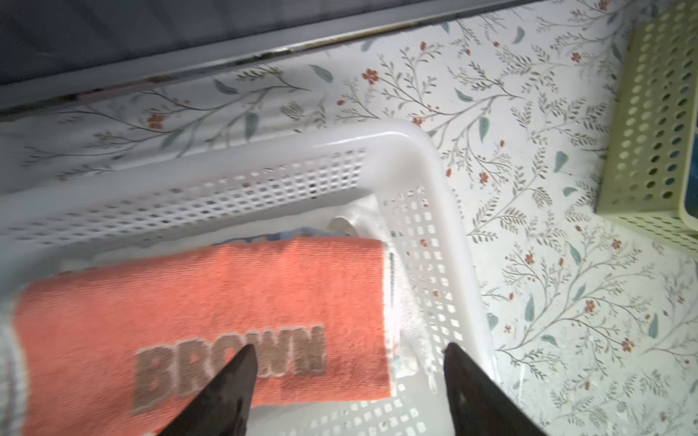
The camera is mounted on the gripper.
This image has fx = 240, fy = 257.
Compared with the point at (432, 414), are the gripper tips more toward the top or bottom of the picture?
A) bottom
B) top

B) top

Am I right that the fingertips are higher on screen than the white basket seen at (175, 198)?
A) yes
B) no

B) no

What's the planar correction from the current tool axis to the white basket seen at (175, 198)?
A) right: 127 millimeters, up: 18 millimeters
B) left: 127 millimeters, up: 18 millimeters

B) left: 127 millimeters, up: 18 millimeters

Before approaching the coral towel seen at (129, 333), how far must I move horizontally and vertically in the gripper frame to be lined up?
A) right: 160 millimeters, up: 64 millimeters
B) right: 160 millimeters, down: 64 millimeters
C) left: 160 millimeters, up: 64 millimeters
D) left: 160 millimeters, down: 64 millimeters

D) left: 160 millimeters, down: 64 millimeters

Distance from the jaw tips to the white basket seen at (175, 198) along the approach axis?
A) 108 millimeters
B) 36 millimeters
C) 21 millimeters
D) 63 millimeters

A) 108 millimeters

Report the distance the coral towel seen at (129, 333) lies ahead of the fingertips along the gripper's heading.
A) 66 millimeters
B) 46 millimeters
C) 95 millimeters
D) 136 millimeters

A) 66 millimeters

